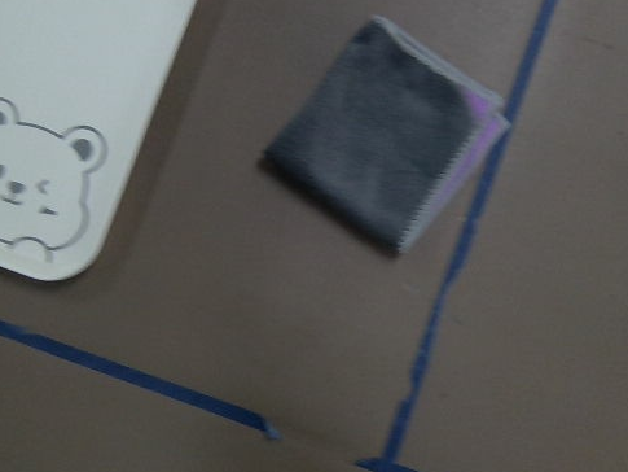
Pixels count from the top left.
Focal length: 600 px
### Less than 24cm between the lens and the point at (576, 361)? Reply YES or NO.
NO

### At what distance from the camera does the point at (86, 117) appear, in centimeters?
The point at (86, 117) has a depth from the camera of 42.0cm.

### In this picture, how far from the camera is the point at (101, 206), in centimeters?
Looking through the camera, the point at (101, 206) is about 41.2cm away.

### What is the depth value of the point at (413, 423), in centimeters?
The point at (413, 423) sits 40.3cm from the camera.

